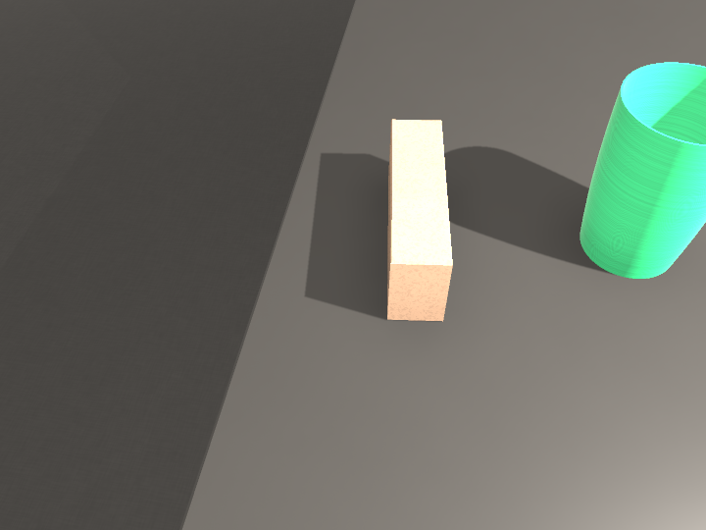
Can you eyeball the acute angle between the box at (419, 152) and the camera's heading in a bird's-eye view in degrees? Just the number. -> 3
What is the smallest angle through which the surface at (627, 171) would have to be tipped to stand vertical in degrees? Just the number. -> 2
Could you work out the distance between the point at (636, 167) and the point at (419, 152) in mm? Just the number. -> 138
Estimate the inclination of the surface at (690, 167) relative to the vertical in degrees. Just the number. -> 1
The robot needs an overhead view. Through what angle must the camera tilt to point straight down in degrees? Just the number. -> 40
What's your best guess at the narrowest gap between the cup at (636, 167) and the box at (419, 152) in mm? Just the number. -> 96
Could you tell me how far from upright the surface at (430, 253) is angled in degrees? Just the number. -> 90
